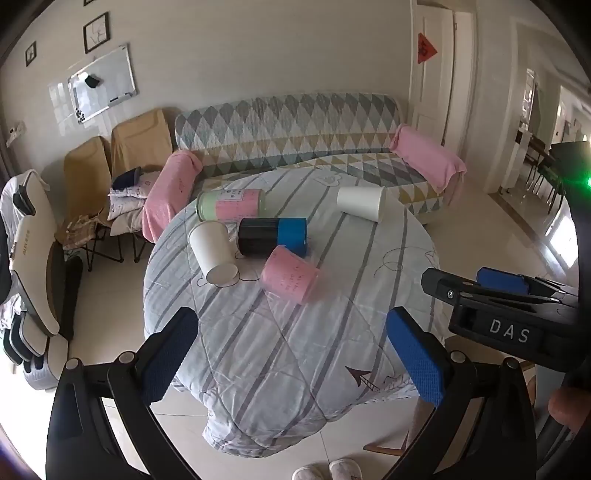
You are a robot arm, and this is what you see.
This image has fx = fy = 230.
Taking depth into account, what's the distance between the surface at (215, 309) and the surface at (168, 104)?
(A) 37.3 in
(B) 60.3 in
B

From the surface at (218, 60), how far is the surface at (372, 357)?
(A) 65.2 in
(B) 14.9 in
(C) 31.2 in
(D) 7.1 in
A

Let me know the depth of the surface at (149, 93).
(A) 175.7 in
(B) 20.8 in
(C) 42.4 in
(D) 86.3 in
C

